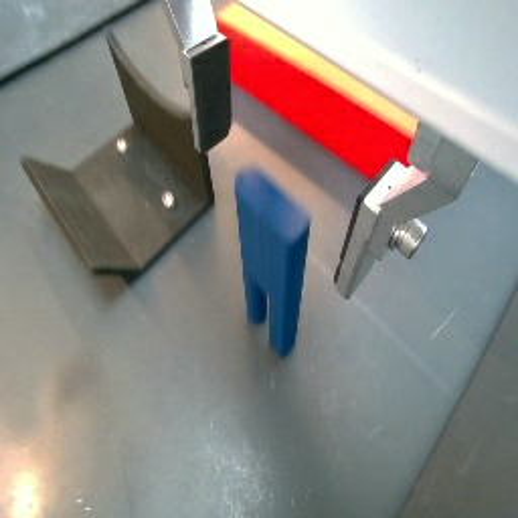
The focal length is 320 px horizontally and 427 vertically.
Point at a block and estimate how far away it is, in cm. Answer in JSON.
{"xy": [274, 229], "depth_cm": 13.8}
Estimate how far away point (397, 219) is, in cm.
10.1
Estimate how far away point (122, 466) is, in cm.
19.1
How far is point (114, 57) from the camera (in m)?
0.27
